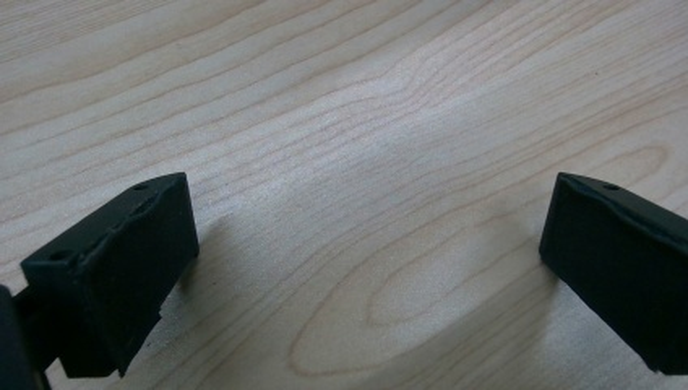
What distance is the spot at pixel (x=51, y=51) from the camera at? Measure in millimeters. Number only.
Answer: 119
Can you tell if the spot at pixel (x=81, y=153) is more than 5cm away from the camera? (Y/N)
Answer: Y
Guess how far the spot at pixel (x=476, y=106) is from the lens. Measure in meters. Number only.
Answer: 0.116
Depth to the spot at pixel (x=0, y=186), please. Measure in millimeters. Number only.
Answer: 101
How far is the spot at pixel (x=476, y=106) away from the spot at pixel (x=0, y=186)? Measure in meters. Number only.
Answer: 0.146
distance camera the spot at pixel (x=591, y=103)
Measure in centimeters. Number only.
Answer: 11.7
